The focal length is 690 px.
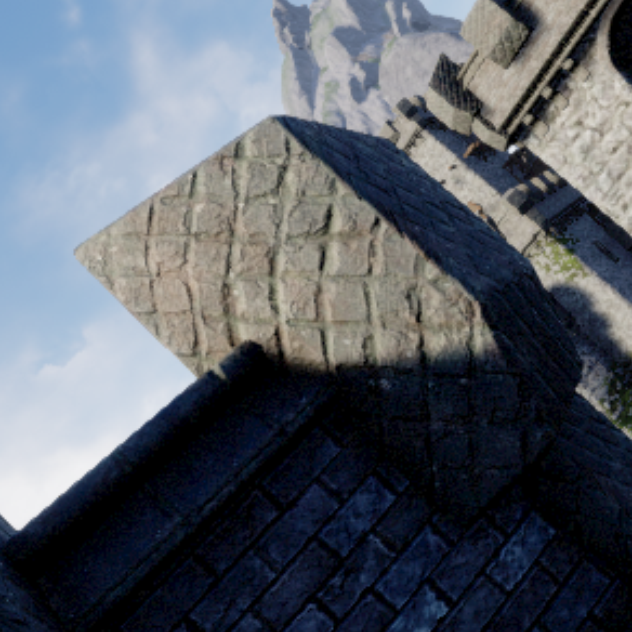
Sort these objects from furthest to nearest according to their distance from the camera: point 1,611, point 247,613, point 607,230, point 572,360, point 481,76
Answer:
1. point 607,230
2. point 481,76
3. point 572,360
4. point 247,613
5. point 1,611

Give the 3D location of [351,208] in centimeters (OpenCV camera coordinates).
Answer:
(17, -44, 288)

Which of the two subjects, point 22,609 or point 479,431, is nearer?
point 22,609

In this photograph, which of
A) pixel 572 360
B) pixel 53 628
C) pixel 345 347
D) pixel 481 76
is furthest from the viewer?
pixel 481 76

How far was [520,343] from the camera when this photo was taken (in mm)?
2885

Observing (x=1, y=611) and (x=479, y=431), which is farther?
(x=479, y=431)

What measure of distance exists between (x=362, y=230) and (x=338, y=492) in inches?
43.6

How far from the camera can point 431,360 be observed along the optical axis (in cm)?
282

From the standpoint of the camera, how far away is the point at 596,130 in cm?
2100

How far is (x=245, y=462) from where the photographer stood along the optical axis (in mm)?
2858

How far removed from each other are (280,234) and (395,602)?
161 centimetres

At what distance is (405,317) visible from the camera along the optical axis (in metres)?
2.84

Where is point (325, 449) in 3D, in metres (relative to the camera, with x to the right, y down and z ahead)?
(0.06, 0.58, 2.99)

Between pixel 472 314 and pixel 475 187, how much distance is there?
63.9m

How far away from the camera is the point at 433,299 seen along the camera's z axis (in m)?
2.77

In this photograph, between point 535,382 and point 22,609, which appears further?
point 535,382

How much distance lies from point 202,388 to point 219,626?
38.5 inches

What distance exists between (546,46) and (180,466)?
21156 mm

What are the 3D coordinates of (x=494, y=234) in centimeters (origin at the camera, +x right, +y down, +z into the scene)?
(103, -45, 384)

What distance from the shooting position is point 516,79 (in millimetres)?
21497

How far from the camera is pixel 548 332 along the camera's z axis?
3433 mm

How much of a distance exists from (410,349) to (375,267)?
14.6 inches

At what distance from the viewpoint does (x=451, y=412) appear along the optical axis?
9.24 ft
